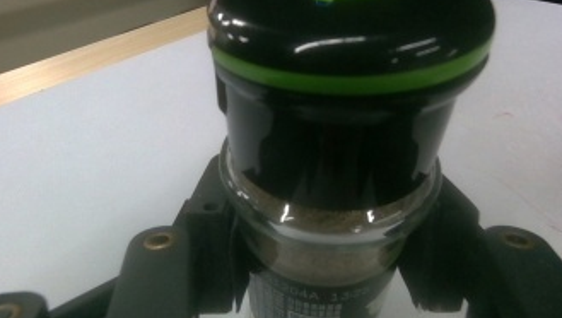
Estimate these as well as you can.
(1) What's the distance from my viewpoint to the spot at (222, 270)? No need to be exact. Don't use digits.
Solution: eight centimetres
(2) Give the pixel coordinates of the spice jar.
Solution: (320, 207)
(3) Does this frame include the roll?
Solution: nope
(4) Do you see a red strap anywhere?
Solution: nope
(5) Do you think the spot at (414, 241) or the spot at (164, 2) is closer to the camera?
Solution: the spot at (414, 241)
